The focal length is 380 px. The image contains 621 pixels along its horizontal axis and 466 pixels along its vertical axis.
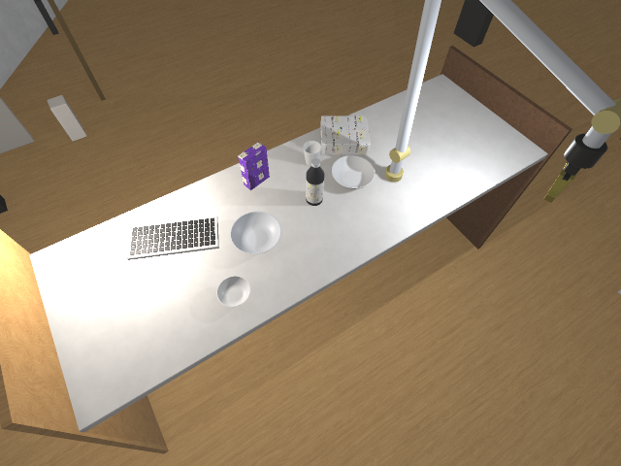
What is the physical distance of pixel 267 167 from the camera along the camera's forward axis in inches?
56.14

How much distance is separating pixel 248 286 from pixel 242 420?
0.855 meters

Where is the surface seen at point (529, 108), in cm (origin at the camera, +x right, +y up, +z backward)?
(89.3, 50.9, -154.8)

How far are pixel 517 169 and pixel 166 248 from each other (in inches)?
54.04

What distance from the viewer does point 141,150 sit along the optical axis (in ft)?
8.509

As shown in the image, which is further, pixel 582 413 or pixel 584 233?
pixel 584 233

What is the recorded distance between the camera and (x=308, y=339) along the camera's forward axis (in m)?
1.914

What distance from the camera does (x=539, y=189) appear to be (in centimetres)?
246.2

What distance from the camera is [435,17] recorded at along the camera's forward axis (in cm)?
98.3

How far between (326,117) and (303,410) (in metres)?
1.303

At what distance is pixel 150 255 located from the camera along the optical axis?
4.167ft

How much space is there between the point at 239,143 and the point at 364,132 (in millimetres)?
1342

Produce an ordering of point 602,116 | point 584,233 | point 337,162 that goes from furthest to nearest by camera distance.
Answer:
point 584,233 > point 337,162 > point 602,116

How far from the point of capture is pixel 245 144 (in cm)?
264.4

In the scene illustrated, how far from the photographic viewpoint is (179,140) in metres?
2.654

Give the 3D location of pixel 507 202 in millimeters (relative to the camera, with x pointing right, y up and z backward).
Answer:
(971, 150, -1865)

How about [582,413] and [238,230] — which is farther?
[582,413]

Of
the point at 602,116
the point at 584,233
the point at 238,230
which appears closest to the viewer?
the point at 602,116

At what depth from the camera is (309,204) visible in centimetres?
141.0

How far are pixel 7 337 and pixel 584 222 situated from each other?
2.810 meters

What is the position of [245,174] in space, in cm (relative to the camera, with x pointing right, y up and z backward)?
(-23.8, 21.4, -138.0)

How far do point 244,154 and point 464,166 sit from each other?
2.865 ft

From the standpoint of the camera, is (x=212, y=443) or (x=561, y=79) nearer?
(x=561, y=79)
